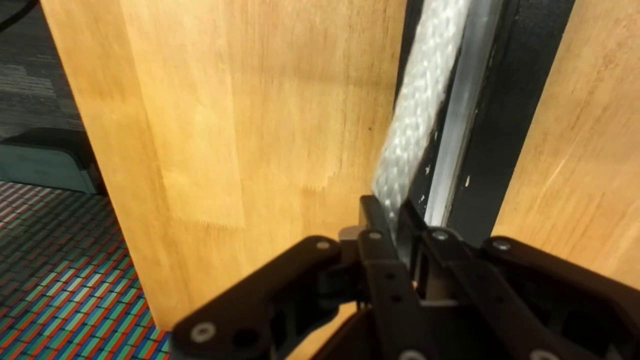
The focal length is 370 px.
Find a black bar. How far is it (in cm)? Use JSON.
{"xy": [515, 95], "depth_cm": 17.4}
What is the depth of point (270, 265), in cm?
10.9
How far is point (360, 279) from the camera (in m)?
0.117
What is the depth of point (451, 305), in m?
0.096
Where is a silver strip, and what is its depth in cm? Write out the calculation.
Pixel: (465, 104)
Opposite edges: (447, 108), (475, 114)
Span in the image = √((475 - 447)² + (114 - 108)²) = 29 px
True span ≈ 1.4 cm
Depth = focal length · true span / span in the image = 370 · 1.4 / 29 = 17.9 cm
